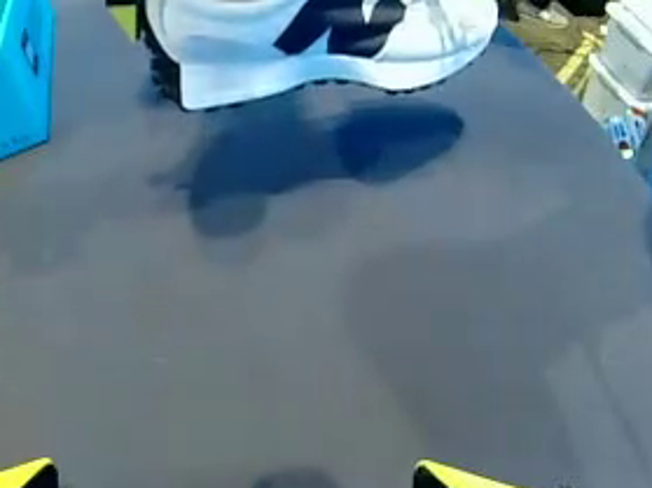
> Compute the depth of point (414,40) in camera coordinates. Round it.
0.34 metres
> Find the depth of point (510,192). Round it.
0.47 metres
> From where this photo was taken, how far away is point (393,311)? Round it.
0.40 metres
